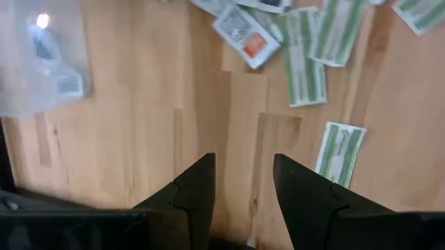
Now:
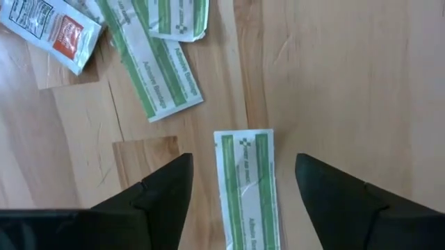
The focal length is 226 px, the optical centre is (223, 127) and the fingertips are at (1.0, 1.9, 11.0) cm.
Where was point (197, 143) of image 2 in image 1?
[313, 125]
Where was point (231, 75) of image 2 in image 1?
[349, 91]
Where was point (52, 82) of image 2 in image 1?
[232, 68]
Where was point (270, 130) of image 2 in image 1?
[364, 129]
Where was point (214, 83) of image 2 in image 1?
[337, 93]
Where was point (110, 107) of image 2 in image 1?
[265, 91]
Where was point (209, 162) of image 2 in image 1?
[317, 139]
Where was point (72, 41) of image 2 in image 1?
[257, 48]
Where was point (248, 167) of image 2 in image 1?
[342, 146]
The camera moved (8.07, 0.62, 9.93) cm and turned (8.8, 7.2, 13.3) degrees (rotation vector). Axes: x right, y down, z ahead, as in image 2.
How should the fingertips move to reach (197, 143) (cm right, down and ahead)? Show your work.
Match in image 1: (313, 125)
Lens distortion: small
Without the rotation = (313, 125) rotated by (-8.8, -7.2, -13.3) degrees = (283, 142)
Shift in x = 283 - 197 = 86 px
Pixels from centre = 283 - 223 = 60 px
Depth = (focal length * move right - pixels from centre * move ahead) / shift = (226 * 8.07 - 60 * 9.93) / 86 = (1823.82 - 595.8) / 86 = 1228.02 / 86 = 14.3 cm
Right of the camera = (x - centre x) * depth / focal length = (197 - 223) * 14.3 / 226 = -1.6 cm
Down from the camera = (y - centre y) * depth / focal length = (143 - 127) * 14.3 / 226 = 1.0 cm
Offset = (right, down, depth) - fingertips = (-1.6, 1.0, 14.3) - (1.0, 1.9, 11.0) = (-2.6, -0.9, 3.3) cm
Between the fingers? no
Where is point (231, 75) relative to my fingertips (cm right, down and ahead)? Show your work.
Match in image 1: (349, 91)
Lens distortion: small
Without the rotation = (349, 91) rotated by (-8.8, -7.2, -13.3) degrees = (305, 104)
Shift in x = 305 - 231 = 74 px
Pixels from centre = 305 - 223 = 82 px
Depth = (focal length * move right - pixels from centre * move ahead) / shift = (226 * 8.07 - 82 * 9.93) / 74 = (1823.82 - 814.26) / 74 = 1009.56 / 74 = 13.6 cm
Right of the camera = (x - centre x) * depth / focal length = (231 - 223) * 13.6 / 226 = 0.5 cm
Down from the camera = (y - centre y) * depth / focal length = (75 - 127) * 13.6 / 226 = -3.1 cm
Offset = (right, down, depth) - fingertips = (0.5, -3.1, 13.6) - (1.0, 1.9, 11.0) = (-0.5, -5.0, 2.6) cm
Between the fingers? no
